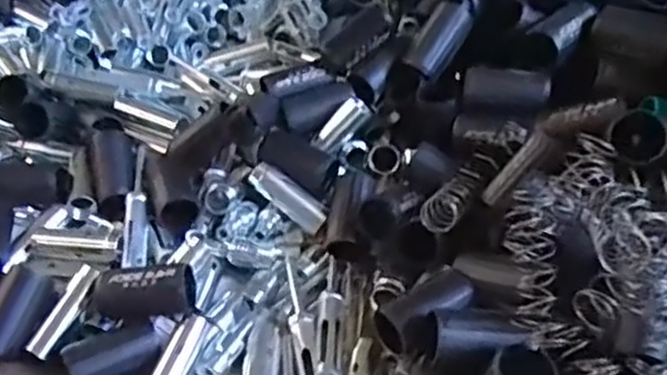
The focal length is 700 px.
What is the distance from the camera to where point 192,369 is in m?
0.46

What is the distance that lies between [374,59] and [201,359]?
0.29 meters

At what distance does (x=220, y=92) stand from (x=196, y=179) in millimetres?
116

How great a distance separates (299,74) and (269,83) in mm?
27

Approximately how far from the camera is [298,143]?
0.58 meters

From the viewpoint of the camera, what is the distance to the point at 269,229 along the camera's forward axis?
557 mm

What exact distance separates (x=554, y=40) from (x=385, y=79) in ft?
0.45

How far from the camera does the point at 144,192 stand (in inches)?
21.47

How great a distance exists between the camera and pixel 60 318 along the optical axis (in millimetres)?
465

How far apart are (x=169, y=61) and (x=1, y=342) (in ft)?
1.28

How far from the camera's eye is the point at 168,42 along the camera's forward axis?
0.76 metres

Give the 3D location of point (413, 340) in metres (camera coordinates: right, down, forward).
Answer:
(0.048, 0.095, 0.435)

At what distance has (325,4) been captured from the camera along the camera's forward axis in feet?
2.31

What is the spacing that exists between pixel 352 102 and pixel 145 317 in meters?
0.24

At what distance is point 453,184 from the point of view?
20.30 inches

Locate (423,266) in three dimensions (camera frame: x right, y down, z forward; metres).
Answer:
(0.061, 0.056, 0.497)

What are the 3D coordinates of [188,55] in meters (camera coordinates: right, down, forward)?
(-0.160, -0.143, 0.760)

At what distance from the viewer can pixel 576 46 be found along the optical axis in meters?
0.55
